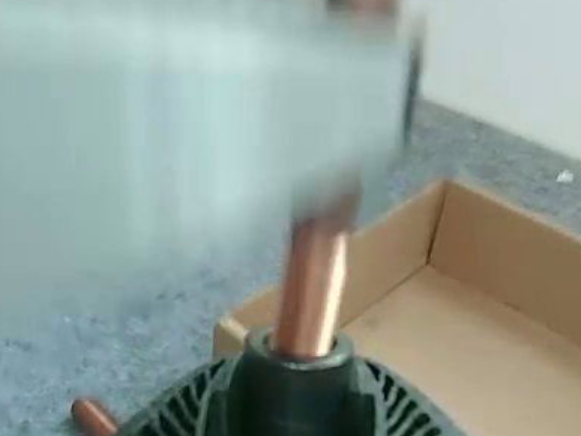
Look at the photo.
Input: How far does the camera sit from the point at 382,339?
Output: roughly 304 millimetres
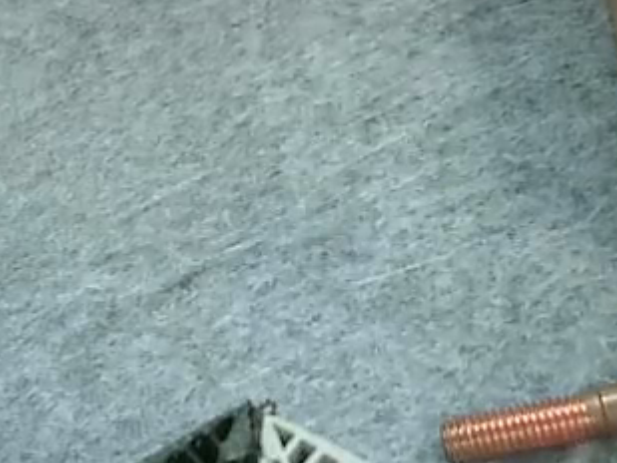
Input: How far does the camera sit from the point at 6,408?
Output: roughly 206 millimetres
